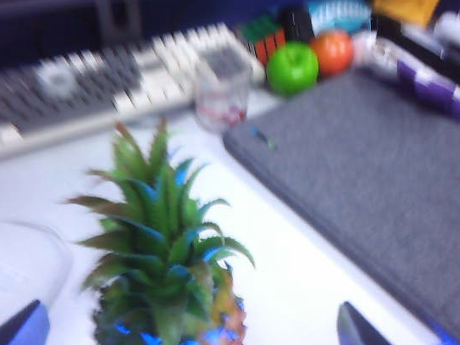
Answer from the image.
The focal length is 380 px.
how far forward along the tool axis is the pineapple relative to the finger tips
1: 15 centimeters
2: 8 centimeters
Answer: 2
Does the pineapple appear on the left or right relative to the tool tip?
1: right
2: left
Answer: 2
